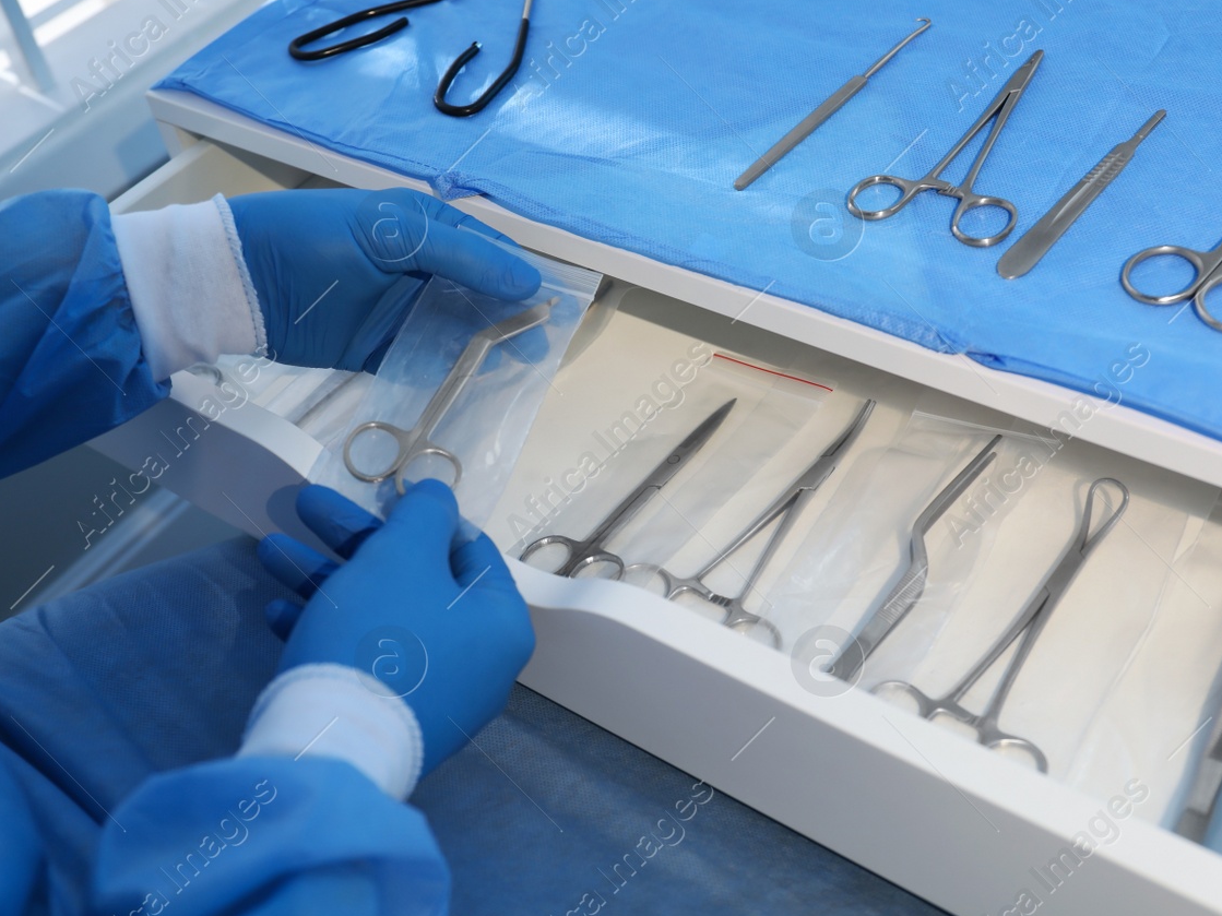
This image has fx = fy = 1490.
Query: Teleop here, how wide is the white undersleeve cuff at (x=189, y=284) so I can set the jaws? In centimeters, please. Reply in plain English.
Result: Side to side, the width of the white undersleeve cuff at (x=189, y=284) is about 7.7 cm.
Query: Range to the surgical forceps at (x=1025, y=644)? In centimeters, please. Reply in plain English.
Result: The depth at the surgical forceps at (x=1025, y=644) is 64.1 cm.
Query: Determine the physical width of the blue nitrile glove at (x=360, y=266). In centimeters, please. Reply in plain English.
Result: The width across the blue nitrile glove at (x=360, y=266) works out to 8.7 cm.
